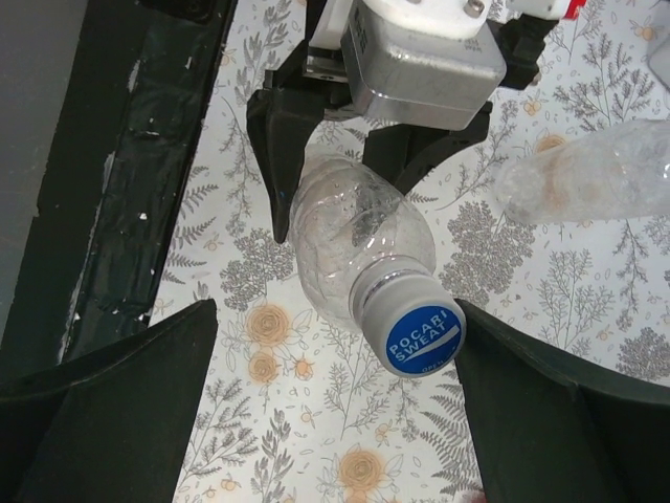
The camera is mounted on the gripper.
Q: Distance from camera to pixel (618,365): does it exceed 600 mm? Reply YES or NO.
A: NO
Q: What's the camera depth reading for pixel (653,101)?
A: ~413 mm
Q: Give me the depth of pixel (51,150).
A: ~374 mm
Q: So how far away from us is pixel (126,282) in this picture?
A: ~386 mm
